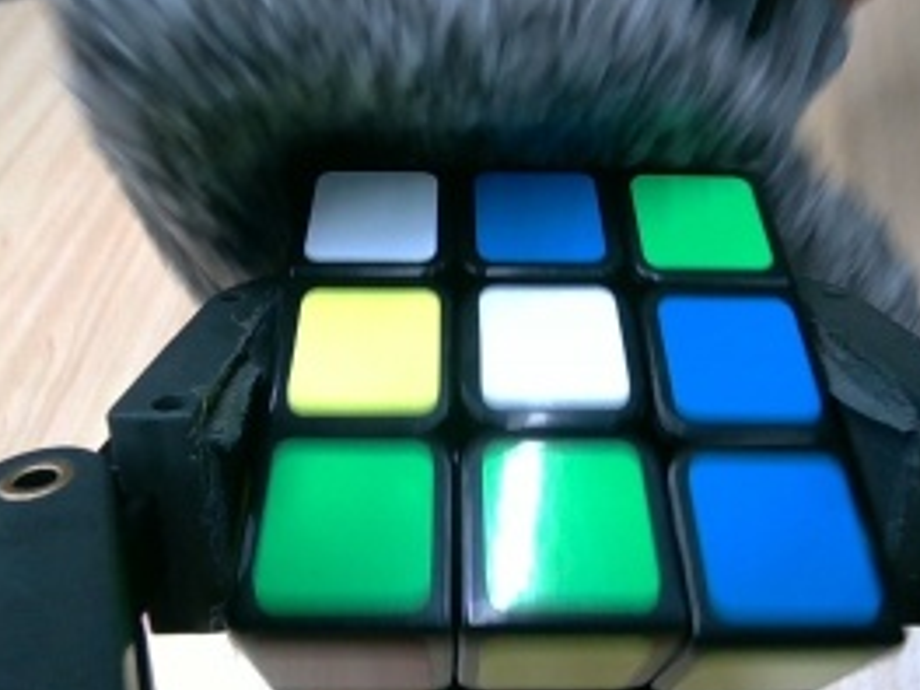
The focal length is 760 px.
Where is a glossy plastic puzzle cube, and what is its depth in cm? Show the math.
Pixel: (557, 401)
Opposite edges: (260, 450), (844, 450)
Apparent size = 844 - 260 = 584 px
Actual size ≈ 6.3 cm
Distance from the camera = focal length * actual size / apparent size = 760 * 6.3 / 584 = 8.2 cm
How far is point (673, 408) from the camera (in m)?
0.084
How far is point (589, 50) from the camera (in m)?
0.110
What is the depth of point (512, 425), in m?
0.083
